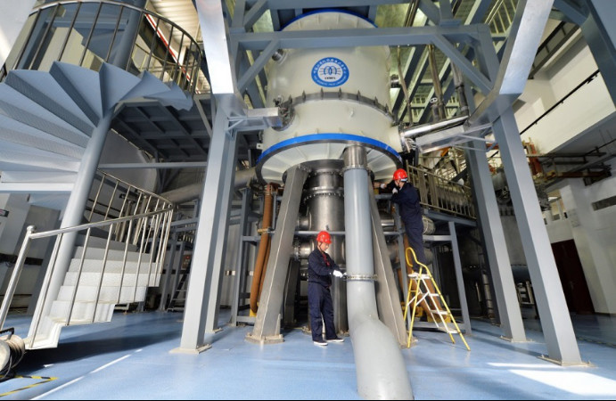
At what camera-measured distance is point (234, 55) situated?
3.79 m

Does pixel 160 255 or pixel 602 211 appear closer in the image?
pixel 160 255

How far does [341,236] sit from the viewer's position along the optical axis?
4.36 metres

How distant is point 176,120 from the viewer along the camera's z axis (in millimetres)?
6820

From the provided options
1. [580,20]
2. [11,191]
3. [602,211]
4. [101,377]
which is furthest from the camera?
[602,211]

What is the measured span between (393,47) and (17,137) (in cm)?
699

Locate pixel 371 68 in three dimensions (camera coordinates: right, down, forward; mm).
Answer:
(1052, -2201, 4441)

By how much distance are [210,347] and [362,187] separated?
2641 mm

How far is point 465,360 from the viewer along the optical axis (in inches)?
102

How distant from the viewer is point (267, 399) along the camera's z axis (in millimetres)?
1610

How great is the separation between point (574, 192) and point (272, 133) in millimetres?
9389

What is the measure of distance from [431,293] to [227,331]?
298cm

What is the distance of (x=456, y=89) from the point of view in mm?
4301

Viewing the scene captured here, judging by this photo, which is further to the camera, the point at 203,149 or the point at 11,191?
the point at 203,149

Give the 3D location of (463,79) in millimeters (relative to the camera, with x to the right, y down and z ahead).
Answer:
(2608, -2031, 4492)

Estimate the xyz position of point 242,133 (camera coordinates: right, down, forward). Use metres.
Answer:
(-1.70, -1.74, 6.89)

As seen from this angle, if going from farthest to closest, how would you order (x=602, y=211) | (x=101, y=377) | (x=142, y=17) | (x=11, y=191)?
(x=602, y=211) > (x=142, y=17) > (x=11, y=191) > (x=101, y=377)

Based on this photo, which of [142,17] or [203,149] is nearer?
[142,17]

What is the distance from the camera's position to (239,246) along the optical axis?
15.7 feet

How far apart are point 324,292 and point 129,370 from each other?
2.15 meters

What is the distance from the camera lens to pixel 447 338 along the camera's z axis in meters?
3.71

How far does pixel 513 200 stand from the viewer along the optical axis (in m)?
2.97

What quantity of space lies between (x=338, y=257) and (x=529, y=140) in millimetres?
8804
